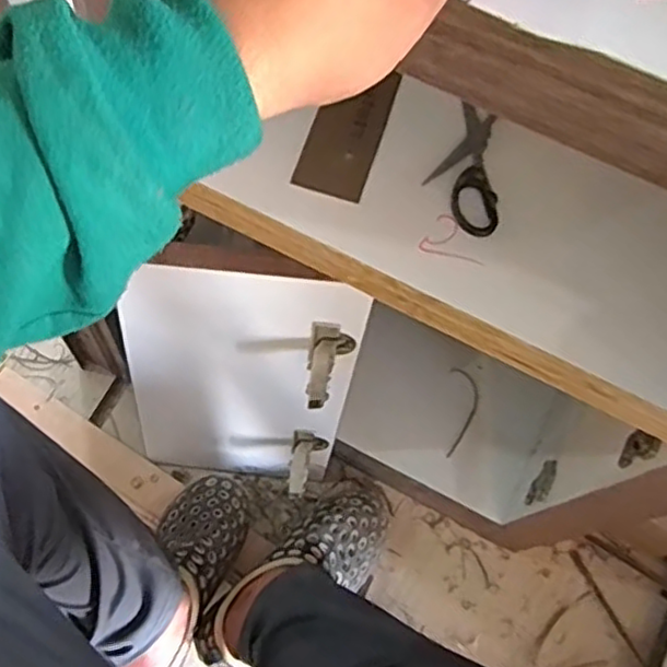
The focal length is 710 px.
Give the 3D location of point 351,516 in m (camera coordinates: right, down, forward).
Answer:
(0.018, 0.219, 0.848)

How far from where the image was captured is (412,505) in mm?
911

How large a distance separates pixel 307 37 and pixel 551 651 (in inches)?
33.39

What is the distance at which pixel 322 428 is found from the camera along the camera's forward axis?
0.819m

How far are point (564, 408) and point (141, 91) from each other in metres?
0.761

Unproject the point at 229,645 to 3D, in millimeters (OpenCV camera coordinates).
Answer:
(-113, 335, 739)

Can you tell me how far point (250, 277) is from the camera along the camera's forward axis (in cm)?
62.2

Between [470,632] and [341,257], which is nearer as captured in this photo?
[341,257]

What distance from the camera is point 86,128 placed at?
220 millimetres

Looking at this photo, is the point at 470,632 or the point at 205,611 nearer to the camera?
the point at 205,611

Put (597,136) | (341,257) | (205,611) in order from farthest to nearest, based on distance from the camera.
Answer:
(205,611), (341,257), (597,136)

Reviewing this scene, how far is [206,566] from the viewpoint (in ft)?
2.589

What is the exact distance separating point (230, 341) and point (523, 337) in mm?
296

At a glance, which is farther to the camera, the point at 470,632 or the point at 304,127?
the point at 470,632

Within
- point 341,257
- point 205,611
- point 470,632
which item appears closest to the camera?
point 341,257

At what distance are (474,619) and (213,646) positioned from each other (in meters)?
0.332

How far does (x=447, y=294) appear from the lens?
0.494m

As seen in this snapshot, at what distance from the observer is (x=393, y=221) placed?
0.508m

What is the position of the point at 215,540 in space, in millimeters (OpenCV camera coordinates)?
(-139, 243, 811)

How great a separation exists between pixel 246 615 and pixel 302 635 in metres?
0.075

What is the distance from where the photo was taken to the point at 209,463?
2.876ft

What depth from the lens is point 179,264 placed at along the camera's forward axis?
0.607 metres

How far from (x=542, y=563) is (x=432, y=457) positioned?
0.674 ft
